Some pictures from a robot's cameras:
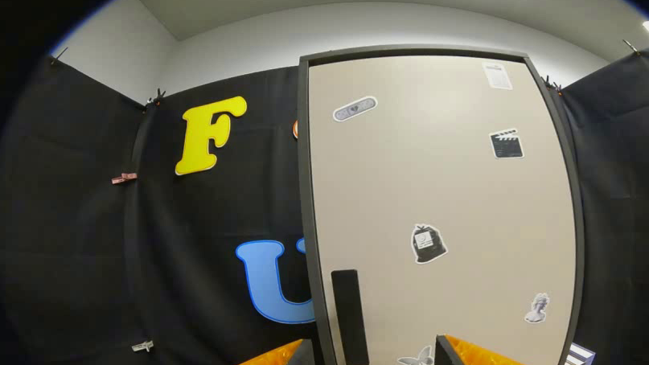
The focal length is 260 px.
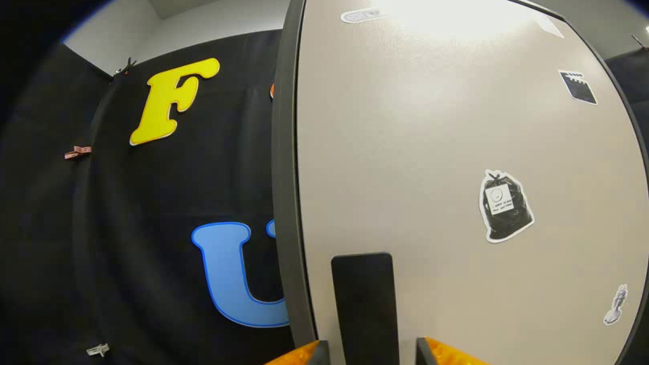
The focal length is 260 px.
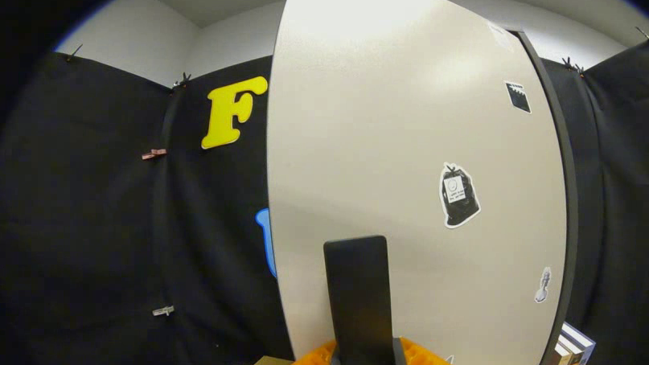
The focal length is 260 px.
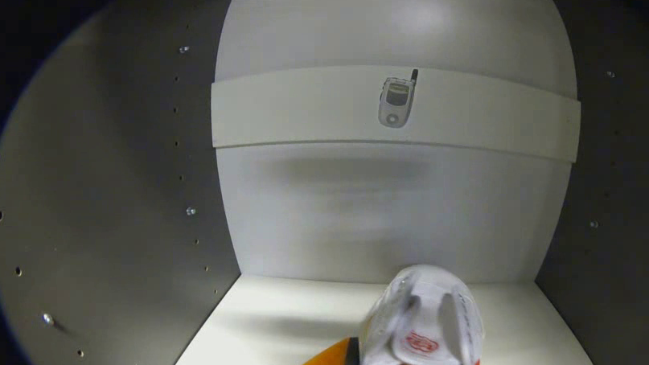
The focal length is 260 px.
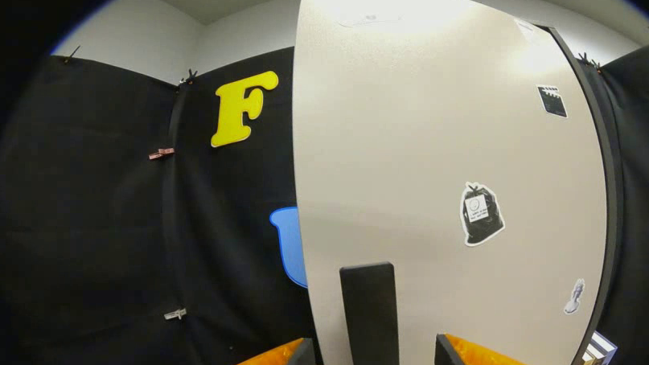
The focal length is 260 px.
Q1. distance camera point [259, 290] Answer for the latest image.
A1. 715 mm

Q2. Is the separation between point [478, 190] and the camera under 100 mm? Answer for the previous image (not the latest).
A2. no

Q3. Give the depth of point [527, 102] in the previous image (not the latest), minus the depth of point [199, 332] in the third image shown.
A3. -558 mm

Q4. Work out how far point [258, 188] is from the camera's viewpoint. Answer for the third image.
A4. 778 mm

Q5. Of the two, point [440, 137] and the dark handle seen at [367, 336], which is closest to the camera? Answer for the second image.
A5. the dark handle seen at [367, 336]

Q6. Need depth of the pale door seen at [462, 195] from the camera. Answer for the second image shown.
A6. 136 mm

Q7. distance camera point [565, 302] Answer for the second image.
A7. 108 mm

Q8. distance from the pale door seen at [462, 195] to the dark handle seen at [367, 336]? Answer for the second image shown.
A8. 108 mm

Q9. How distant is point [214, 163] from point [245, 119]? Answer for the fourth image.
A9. 57 mm

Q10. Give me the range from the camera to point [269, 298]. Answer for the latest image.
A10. 707 mm

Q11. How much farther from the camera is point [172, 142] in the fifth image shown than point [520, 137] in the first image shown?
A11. 589 mm

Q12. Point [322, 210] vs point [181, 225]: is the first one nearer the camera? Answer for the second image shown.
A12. yes

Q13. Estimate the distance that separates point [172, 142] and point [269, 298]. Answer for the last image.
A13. 707 mm

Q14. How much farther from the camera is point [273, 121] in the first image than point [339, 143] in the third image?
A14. 651 mm

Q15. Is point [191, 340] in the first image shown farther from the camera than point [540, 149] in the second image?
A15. yes

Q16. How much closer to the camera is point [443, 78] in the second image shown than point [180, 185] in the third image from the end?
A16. 676 mm

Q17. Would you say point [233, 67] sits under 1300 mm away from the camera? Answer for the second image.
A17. yes

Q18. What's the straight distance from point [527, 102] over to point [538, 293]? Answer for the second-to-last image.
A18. 220 mm

